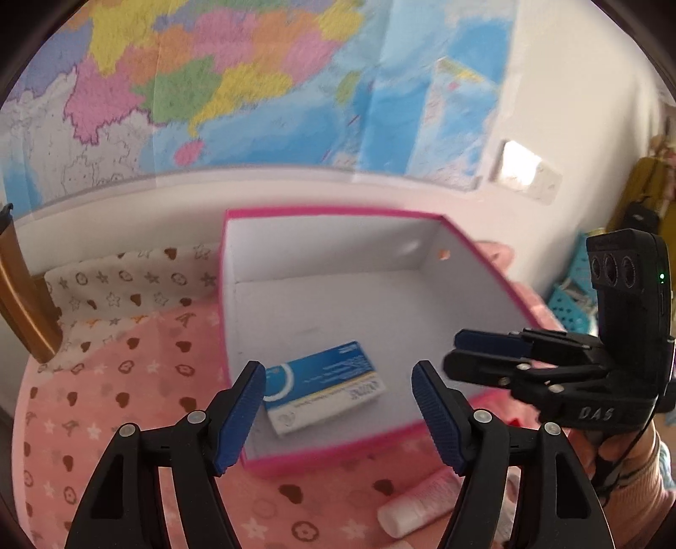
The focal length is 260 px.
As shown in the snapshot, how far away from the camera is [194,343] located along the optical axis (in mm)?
252

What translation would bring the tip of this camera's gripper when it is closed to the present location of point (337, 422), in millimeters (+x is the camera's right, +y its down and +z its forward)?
(-1, 80, 89)

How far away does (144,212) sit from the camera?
0.817ft

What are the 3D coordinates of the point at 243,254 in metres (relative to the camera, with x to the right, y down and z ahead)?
(-0.116, -0.052, 0.296)

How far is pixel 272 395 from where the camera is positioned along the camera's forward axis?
20.1 cm

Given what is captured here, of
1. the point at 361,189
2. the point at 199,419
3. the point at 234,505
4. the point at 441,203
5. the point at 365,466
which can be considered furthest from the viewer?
the point at 441,203

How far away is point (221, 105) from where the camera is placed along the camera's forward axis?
0.663 feet

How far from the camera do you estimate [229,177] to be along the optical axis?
10.42 inches

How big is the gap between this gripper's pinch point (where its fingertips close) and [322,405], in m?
0.095

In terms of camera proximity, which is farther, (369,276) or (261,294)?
(369,276)

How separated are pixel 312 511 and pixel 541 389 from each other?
0.187m

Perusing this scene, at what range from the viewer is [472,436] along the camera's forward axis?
67 millimetres

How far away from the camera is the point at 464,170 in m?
0.343

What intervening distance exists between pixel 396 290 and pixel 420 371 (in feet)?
0.884

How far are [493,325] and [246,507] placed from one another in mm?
326

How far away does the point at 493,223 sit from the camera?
43.7 cm

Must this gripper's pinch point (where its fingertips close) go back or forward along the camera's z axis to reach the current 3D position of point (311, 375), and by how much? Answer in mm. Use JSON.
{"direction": "forward", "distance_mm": 92}

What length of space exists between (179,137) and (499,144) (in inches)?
18.26

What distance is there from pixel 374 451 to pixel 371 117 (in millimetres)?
361

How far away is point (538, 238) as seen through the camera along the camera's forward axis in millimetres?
512

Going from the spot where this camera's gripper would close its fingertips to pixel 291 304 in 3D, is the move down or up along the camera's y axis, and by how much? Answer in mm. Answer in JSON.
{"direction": "up", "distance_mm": 26}

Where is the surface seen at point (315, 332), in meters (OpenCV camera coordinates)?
(-0.026, 0.040, 0.289)

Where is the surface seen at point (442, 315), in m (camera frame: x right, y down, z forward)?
(0.146, 0.025, 0.346)

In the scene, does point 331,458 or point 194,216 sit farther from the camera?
point 194,216

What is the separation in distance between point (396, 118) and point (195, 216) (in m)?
0.281

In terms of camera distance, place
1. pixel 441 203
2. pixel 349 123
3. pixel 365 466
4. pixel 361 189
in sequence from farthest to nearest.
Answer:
pixel 441 203 > pixel 361 189 > pixel 349 123 > pixel 365 466

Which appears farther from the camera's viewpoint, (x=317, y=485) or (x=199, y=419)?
(x=317, y=485)
